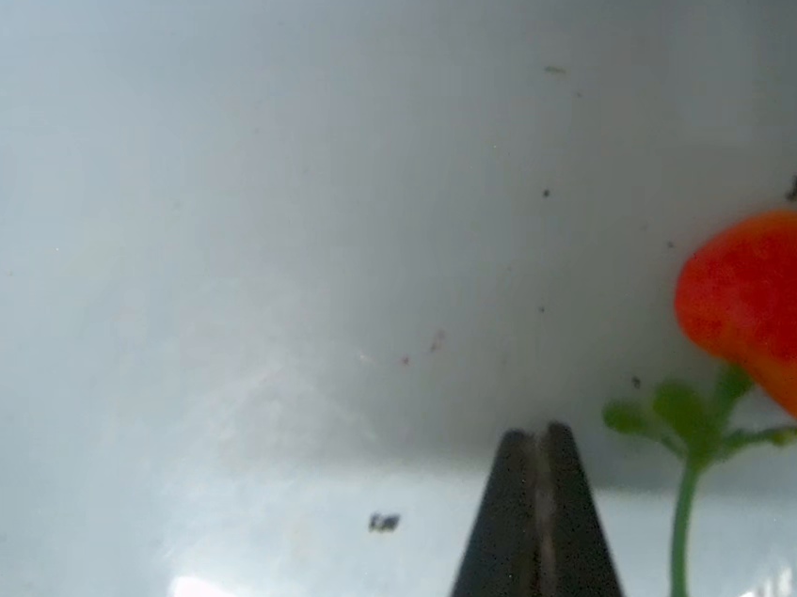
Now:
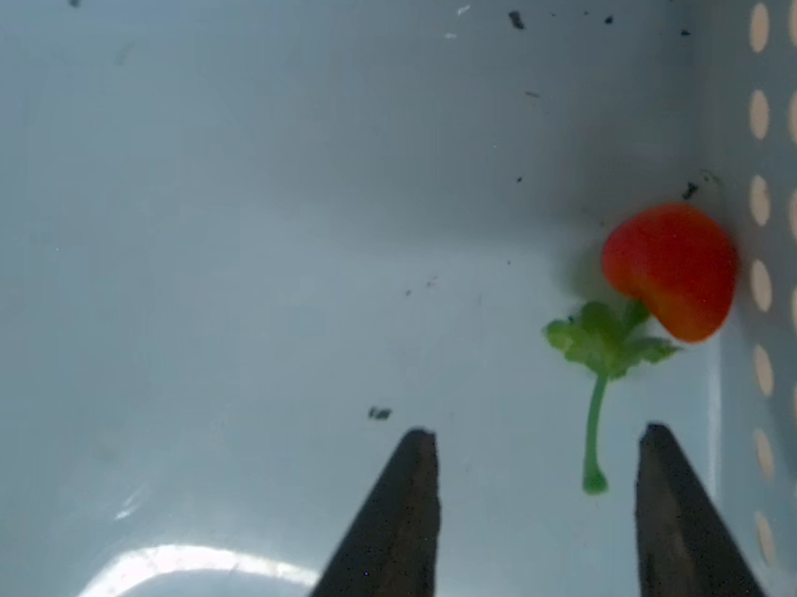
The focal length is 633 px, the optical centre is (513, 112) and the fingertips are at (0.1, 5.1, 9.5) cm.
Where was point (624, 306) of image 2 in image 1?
[716, 374]
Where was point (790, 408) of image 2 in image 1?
out of view
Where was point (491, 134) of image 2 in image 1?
[499, 134]
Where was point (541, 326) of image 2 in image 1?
[598, 407]
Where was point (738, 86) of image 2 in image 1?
out of view
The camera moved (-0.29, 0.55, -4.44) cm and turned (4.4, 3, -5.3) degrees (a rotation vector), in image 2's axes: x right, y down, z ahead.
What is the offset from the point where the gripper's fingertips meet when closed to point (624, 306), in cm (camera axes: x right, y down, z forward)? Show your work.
Match in image 1: (716, 374)
Lens distortion: small
Corrected for the turn = (716, 374) rotated by (-4.4, -3, 5.3) degrees = (659, 445)
Parallax in y = 445 - 306 = 139 px
Pixels from centre = 445 - 112 = 333 px
Depth = (focal length × move down - pixels from centre × move ahead) / parallax = (633 × 0.55 - 333 × (-4.44)) / 139 = (348.15 - (-1478.52)) / 139 = 1826.67 / 139 = 13.1 cm
Right of the camera ≈ 2.3 cm
Down from the camera ≈ 3.8 cm
From the fingertips = (right, down, depth) - fingertips = (2.3, 3.8, 13.1) - (0.1, 5.1, 9.5) = (2.2, -1.3, 3.6) cm
If I closed now, would that point be between the fingertips? no
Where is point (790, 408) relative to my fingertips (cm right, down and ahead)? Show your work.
Match in image 1: out of view, so can't triangulate
Estimated depth ≈ 11.5 cm
Right of the camera ≈ 5.0 cm
Down from the camera ≈ 5.0 cm
From the fingertips = (right, down, depth) - fingertips = (5.0, 5.0, 11.5) - (0.1, 5.1, 9.5) = (4.9, -0.1, 2.0) cm
If I closed now, would that point be between the fingertips? no
